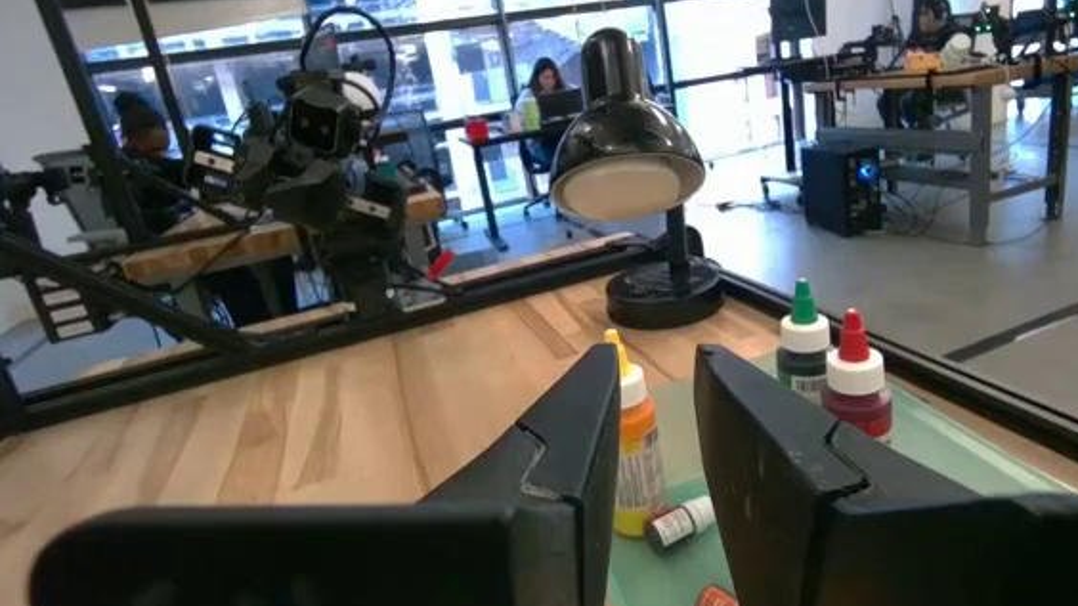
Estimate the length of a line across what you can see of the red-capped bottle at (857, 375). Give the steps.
Physical size ≈ 2.6 cm
Endpoints: (828, 375), (883, 375)
Size in the image = 883 - 828 = 55 px
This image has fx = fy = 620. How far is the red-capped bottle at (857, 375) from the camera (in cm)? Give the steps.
Distance from the camera = focal length × physical size / size in the image = 620 × 2.6 / 55 = 29.3 cm
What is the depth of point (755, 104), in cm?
478.8
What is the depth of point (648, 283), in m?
0.68
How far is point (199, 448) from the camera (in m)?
0.52
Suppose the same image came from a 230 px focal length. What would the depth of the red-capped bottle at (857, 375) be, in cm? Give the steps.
Distance from the camera = focal length × physical size / size in the image = 230 × 2.6 / 55 = 10.9 cm
